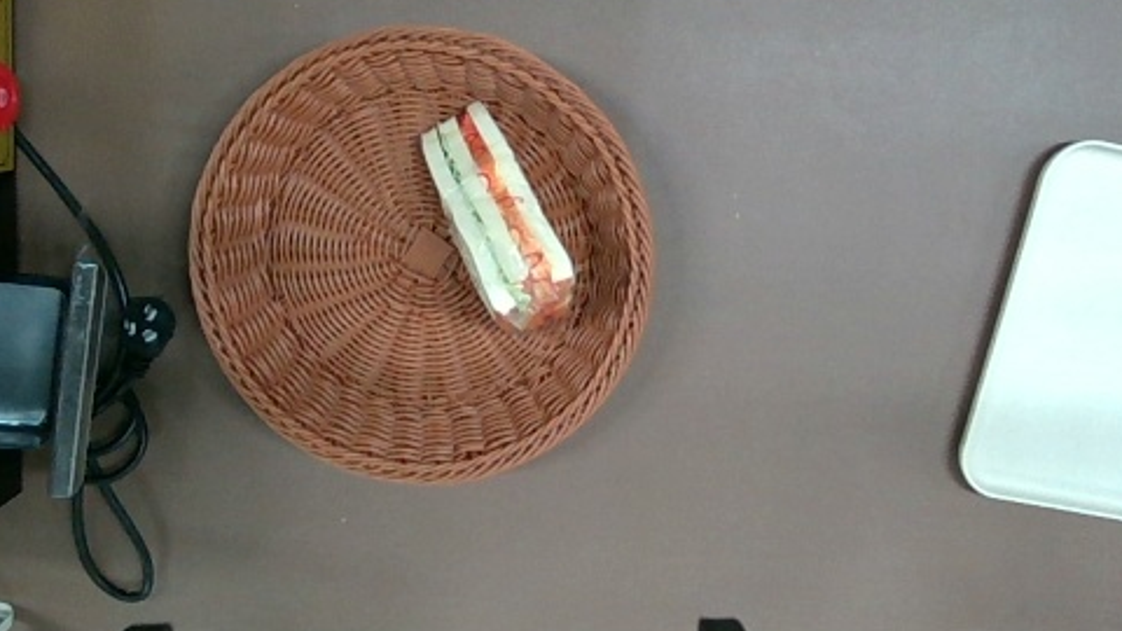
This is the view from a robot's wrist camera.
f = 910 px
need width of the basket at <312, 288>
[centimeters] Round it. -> 29
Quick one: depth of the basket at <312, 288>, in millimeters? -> 609
